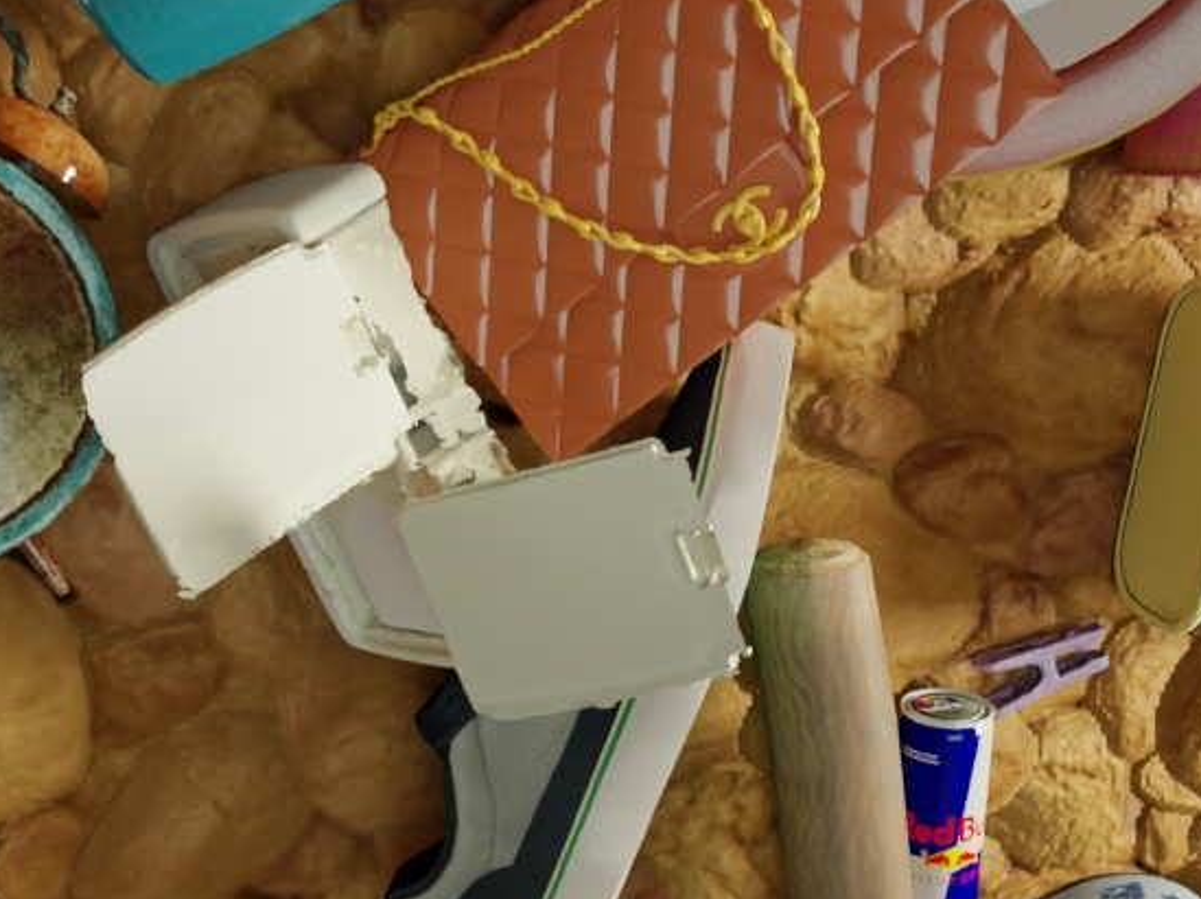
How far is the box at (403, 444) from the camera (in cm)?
51.3
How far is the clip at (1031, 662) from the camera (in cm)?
70.6
